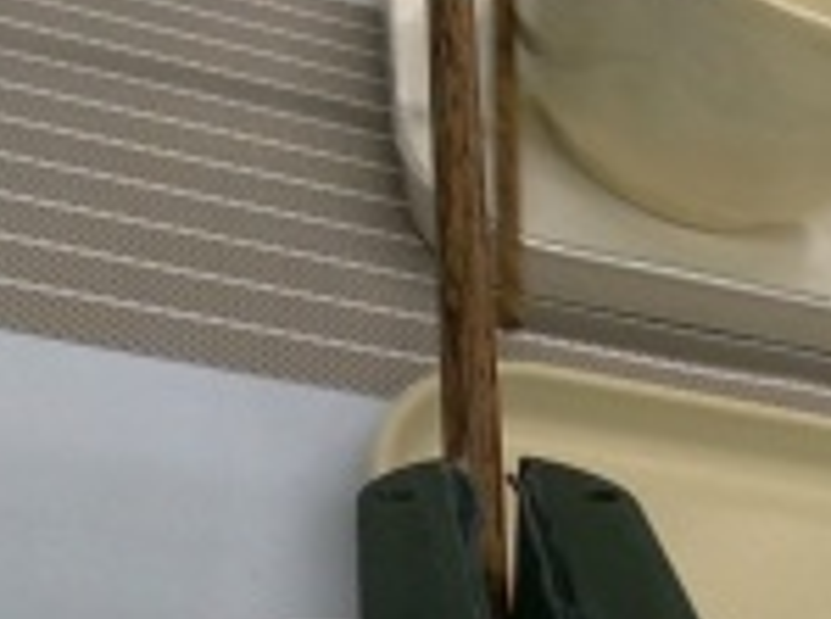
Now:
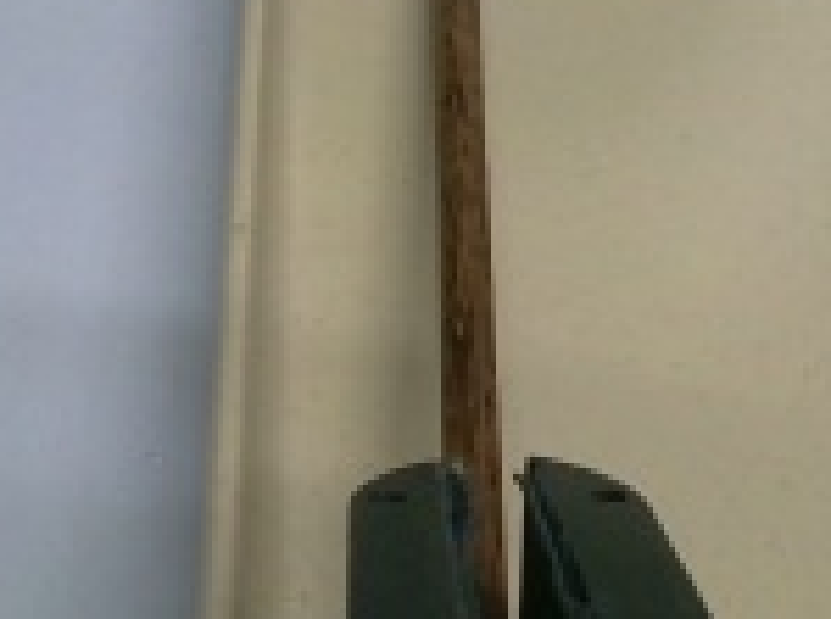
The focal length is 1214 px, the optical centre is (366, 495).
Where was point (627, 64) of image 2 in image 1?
out of view
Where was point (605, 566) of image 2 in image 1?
on the gripper
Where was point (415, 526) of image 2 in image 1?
on the gripper
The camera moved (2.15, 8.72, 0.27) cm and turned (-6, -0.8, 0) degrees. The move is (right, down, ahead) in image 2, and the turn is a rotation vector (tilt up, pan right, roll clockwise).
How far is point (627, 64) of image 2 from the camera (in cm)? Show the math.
In image 1: out of view, so can't triangulate
Depth by eye ≈ 19.8 cm
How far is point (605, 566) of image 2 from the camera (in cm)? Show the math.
In image 1: it moves with the camera, so can't triangulate
Depth by eye ≈ 8.7 cm
